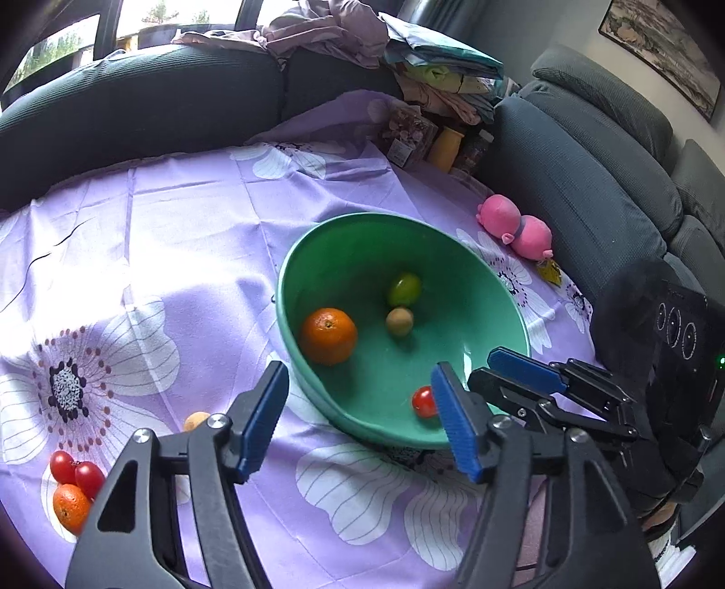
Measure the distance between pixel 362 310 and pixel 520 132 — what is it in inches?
27.94

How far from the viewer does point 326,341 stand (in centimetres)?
19.9

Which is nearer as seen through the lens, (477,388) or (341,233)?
(477,388)

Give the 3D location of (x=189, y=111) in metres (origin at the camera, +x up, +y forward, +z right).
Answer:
(0.322, 0.332, -0.303)

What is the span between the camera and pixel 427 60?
0.421 meters

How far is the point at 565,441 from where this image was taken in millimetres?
62

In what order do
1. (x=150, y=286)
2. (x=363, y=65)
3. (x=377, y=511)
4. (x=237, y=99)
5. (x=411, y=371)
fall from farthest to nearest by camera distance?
(x=363, y=65)
(x=237, y=99)
(x=411, y=371)
(x=150, y=286)
(x=377, y=511)

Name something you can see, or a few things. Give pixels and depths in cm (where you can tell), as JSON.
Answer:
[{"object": "pink plush toy", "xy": [517, 229], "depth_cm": 48.6}, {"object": "grey sofa", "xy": [589, 181], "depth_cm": 49.1}, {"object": "purple flowered cloth", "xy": [190, 218], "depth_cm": 27.3}, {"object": "small pale fruit", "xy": [196, 420]}]

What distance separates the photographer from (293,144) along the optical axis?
455 mm

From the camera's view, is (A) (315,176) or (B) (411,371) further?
(A) (315,176)

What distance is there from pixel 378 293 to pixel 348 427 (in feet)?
0.530

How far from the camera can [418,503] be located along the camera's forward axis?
0.153 metres

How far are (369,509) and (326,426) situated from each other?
0.203 feet

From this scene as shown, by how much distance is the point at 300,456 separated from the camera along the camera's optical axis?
148 millimetres

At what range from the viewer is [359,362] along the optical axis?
233 millimetres

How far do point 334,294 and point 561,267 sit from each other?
1.974ft

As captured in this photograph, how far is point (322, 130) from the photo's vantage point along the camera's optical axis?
1.568ft

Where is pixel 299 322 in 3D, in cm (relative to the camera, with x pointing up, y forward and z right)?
(-2.0, 20.9, -4.9)
